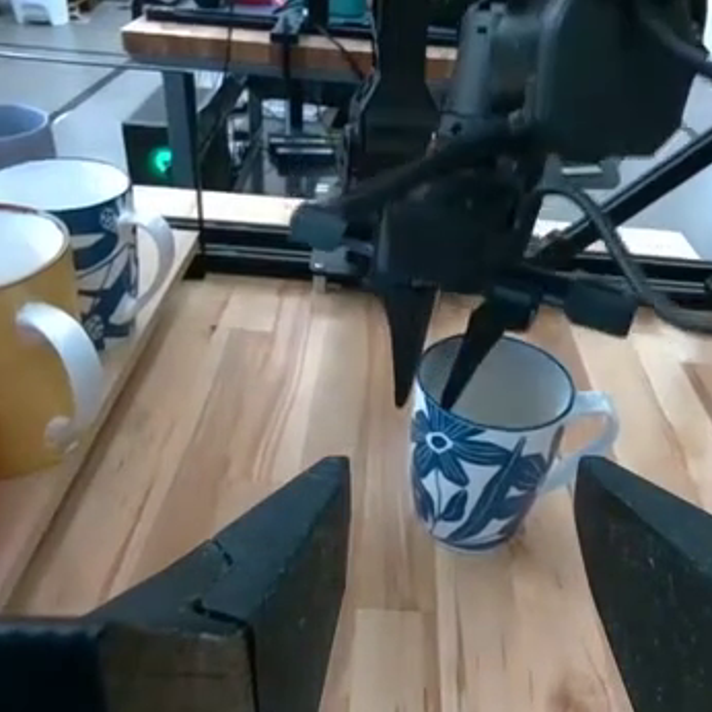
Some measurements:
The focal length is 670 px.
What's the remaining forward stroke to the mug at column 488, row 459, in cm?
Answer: 20.6
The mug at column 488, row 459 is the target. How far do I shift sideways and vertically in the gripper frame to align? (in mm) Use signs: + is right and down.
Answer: [28, 102]
